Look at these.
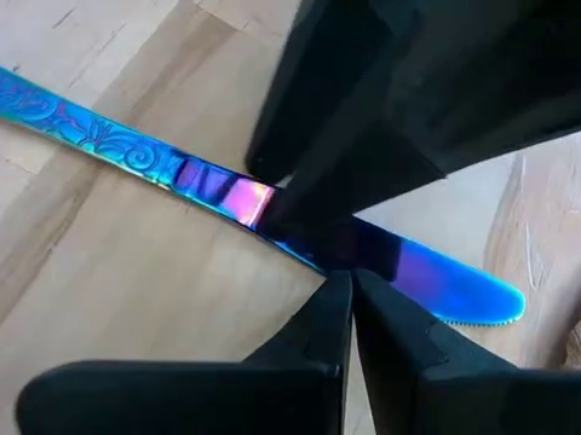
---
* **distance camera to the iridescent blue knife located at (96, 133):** 103 mm
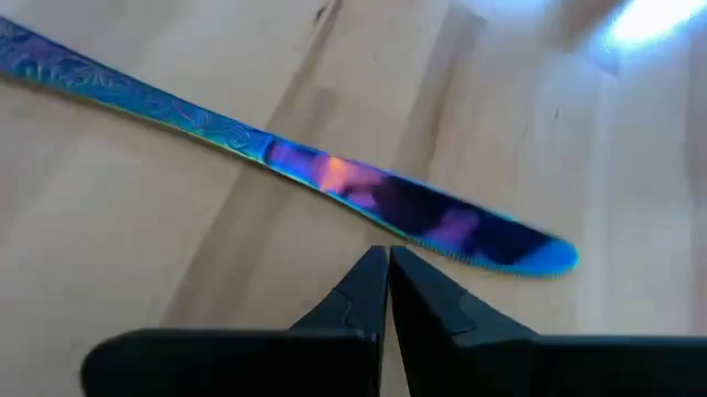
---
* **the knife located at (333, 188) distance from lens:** 110 mm
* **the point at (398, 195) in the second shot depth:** 114 mm
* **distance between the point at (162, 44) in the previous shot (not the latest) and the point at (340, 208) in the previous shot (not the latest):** 69 mm
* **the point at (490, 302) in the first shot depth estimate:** 112 mm
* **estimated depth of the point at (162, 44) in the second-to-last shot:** 114 mm
